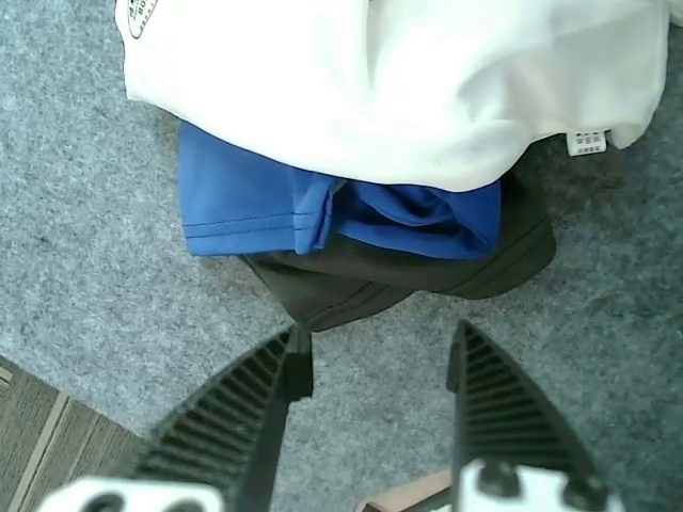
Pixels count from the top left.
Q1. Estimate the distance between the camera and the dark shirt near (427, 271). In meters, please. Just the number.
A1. 0.197

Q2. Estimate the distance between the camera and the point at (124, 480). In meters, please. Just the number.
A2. 0.079

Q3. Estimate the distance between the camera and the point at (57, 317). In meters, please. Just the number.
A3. 0.249

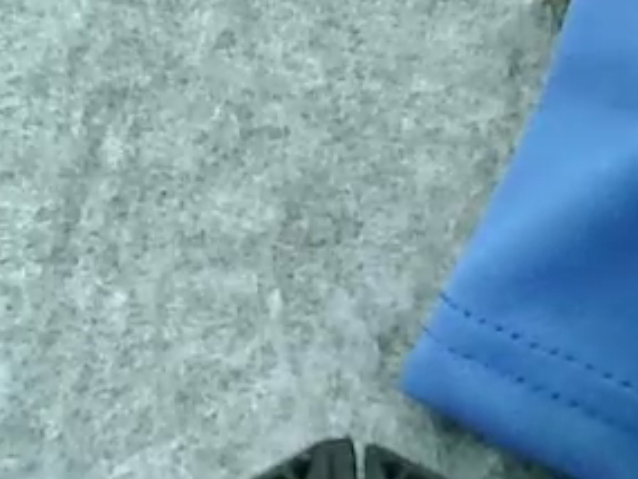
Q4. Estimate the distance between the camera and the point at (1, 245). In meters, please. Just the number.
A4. 0.179

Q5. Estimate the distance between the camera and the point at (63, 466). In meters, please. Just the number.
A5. 0.169

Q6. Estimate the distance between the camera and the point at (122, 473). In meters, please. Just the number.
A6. 0.168

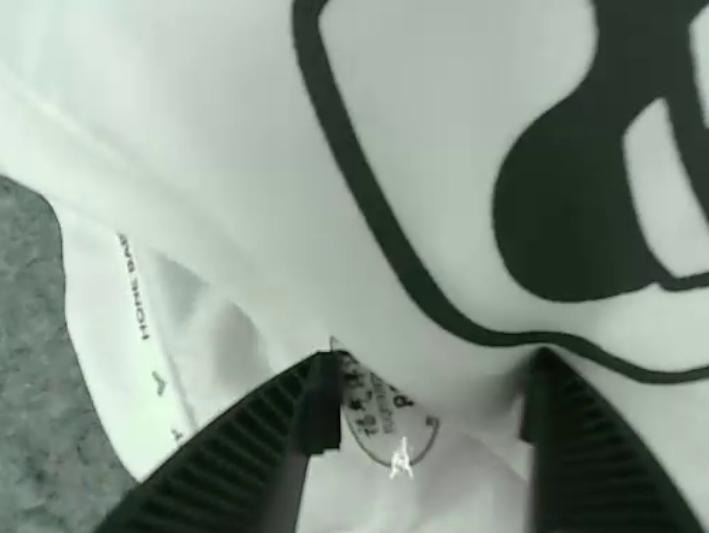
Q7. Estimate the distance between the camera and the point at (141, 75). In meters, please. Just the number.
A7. 0.120

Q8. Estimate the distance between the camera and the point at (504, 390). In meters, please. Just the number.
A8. 0.136

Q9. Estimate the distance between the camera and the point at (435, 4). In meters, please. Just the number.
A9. 0.112

